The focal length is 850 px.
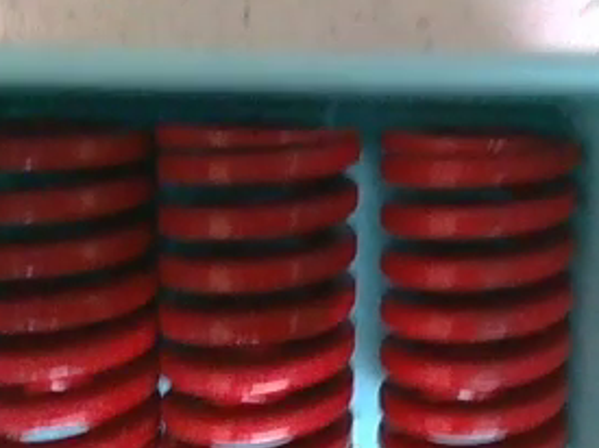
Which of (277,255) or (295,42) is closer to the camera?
(277,255)

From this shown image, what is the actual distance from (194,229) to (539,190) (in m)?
0.048

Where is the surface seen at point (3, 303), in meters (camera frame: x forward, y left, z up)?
(0.122, 0.040, -0.011)

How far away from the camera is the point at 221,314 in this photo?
4.72 inches

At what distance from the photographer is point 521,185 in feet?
0.378

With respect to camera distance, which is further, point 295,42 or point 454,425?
point 295,42

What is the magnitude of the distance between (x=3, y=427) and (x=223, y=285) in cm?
3.7

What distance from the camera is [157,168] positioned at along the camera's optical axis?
0.408ft

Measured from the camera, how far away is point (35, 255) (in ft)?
0.394

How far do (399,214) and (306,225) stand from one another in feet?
0.043

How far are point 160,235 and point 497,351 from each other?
2.00 inches

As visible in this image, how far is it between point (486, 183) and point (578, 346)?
3.0 cm

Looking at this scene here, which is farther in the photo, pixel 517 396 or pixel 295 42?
pixel 295 42

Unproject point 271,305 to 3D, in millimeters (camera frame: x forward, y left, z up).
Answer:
(120, 4, -11)

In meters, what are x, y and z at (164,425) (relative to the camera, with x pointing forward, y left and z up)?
(0.132, 0.020, -0.030)

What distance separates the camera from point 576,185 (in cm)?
12.0

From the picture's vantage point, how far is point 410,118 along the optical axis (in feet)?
0.444

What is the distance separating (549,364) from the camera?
118 millimetres

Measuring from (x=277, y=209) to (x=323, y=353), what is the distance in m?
0.022

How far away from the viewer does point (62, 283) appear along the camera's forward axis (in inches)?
4.85

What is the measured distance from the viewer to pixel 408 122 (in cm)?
13.5
